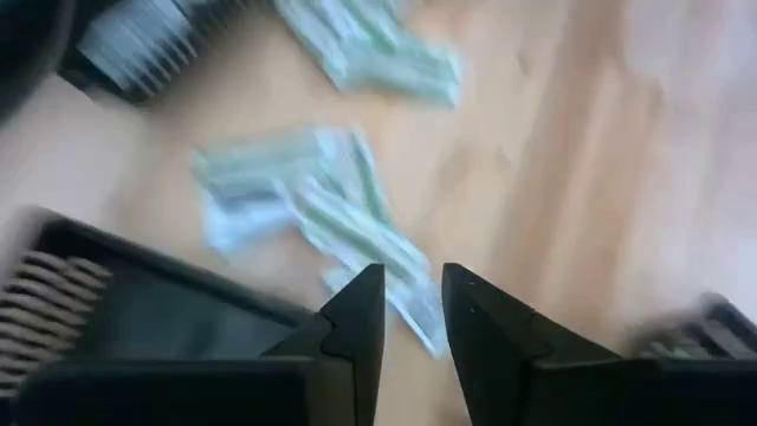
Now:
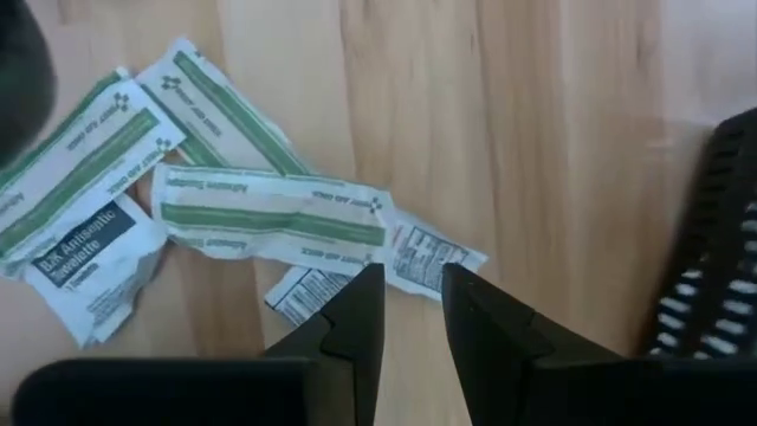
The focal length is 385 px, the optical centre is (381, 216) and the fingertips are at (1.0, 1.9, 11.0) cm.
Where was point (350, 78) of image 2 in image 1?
[434, 193]
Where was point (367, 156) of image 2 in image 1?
[425, 239]
